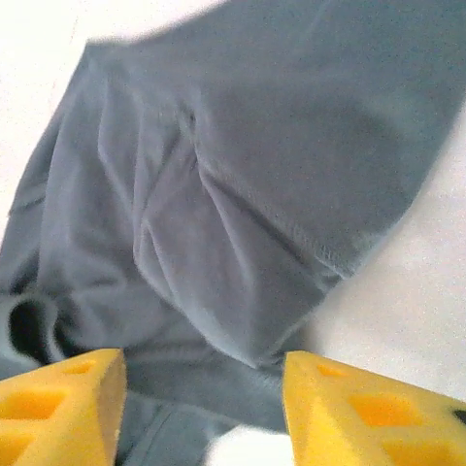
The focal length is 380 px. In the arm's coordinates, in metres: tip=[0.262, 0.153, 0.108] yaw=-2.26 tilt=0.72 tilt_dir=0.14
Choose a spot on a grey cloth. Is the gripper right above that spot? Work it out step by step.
Grey cloth: pixel (225, 160)
Going straight down, the gripper lands at: (304, 313)
Gap right in the picture: about -0.031 m
Gap up in the picture: about 0.064 m
Picture right, in the arm's axes = (cos(yaw), sin(yaw)) = (cos(-2.26), sin(-2.26)) = (-0.636, -0.772)
Picture up, in the arm's axes = (-sin(yaw), cos(yaw)) = (0.772, -0.636)
Move = gap right * picture right + gap up * picture up = -0.031 * (-0.636, -0.772) + 0.064 * (0.772, -0.636) = (0.069, -0.017) m
New position = tip + move = (0.262, 0.153) + (0.069, -0.017) = (0.331, 0.136) m
Length of the move = sqrt(0.069^2 + (-0.017)^2) = 0.071 m
Lined up (within 0.02 m)? 0.071 >= 0.02, so no
